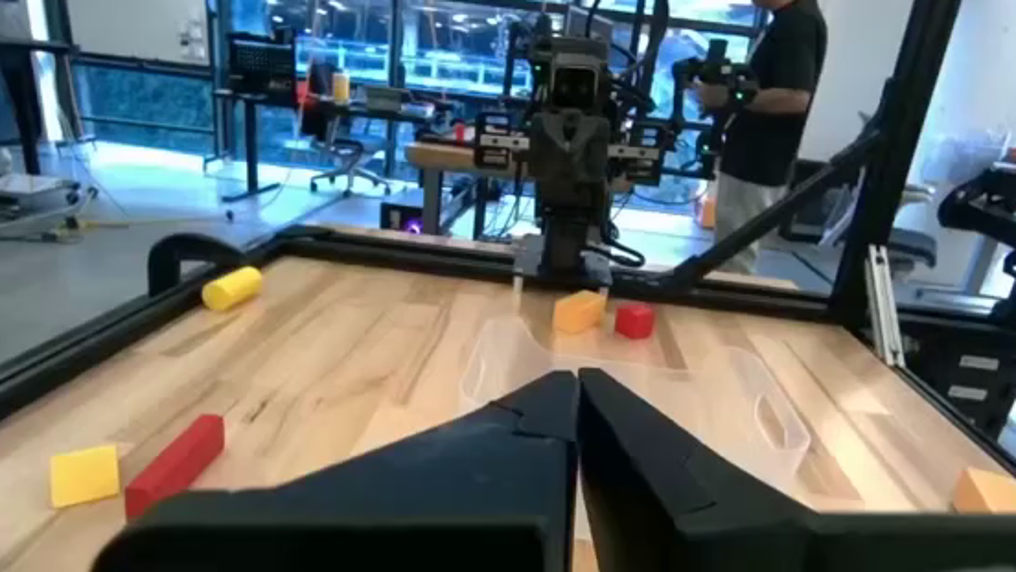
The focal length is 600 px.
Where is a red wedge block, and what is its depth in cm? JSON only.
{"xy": [173, 469], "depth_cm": 33.0}
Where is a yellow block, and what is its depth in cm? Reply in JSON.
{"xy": [83, 471], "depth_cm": 33.1}
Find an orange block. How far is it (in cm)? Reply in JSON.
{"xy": [987, 495], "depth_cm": 38.5}
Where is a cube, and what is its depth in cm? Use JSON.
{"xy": [635, 313], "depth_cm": 63.1}
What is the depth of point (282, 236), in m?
0.779
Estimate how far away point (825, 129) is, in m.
3.911
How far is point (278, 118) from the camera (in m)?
4.479
